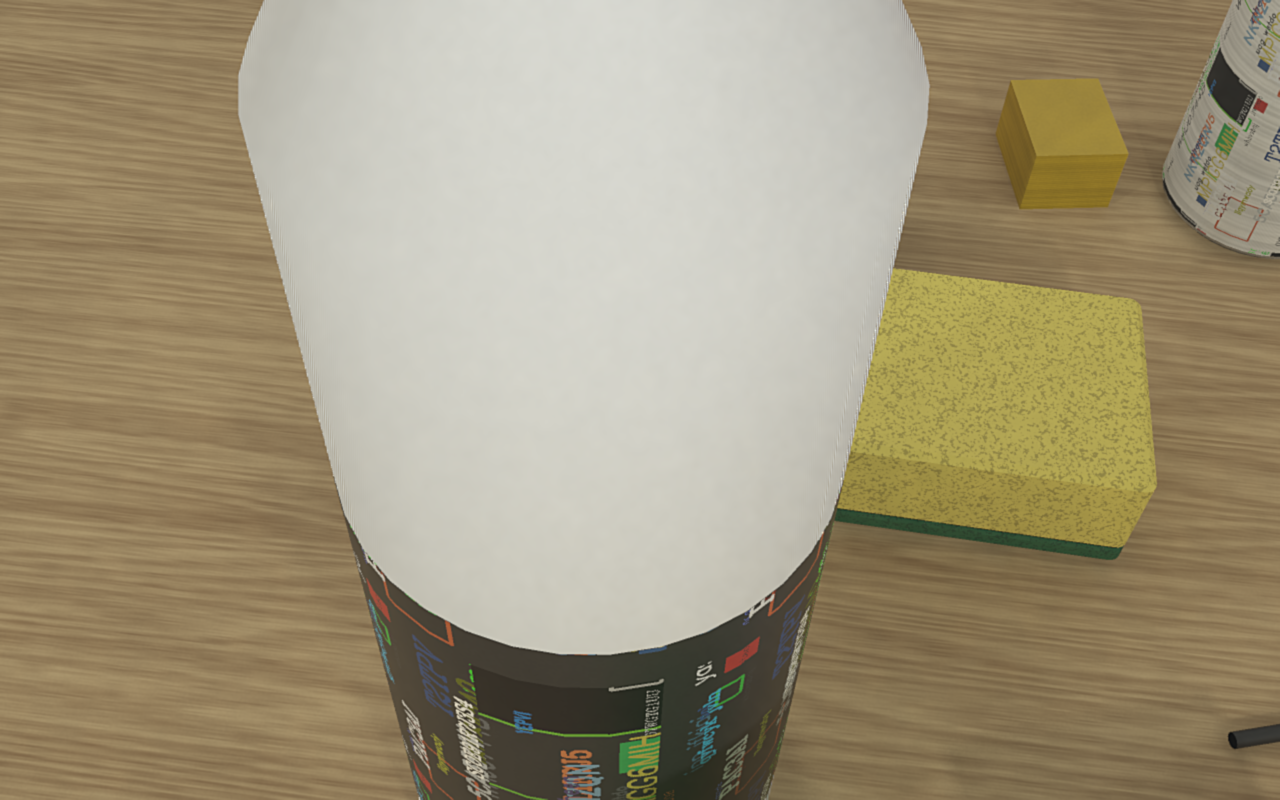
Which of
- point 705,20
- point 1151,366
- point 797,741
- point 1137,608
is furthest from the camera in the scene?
point 1151,366

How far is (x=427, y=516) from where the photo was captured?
0.634 ft

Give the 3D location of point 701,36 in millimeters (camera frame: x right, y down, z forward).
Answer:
(6, -37, 142)

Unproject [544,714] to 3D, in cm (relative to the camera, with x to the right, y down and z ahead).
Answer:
(-1.6, 5.2, 23.0)

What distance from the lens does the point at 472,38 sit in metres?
0.141

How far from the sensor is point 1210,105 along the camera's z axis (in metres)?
0.463

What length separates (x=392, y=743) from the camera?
368mm

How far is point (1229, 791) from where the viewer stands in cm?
36.4

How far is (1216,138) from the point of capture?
463 millimetres

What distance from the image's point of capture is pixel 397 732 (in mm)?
370

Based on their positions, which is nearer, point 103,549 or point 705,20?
point 705,20

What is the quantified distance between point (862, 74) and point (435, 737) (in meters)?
0.157

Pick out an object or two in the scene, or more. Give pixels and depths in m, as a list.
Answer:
- block (1060, 144): 0.483 m

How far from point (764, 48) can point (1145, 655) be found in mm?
295

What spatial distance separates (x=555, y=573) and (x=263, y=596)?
0.224 metres

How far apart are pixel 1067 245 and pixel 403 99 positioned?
38.4 centimetres

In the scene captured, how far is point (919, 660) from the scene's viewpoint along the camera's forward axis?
15.20 inches

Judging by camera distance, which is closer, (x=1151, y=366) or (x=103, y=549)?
(x=103, y=549)
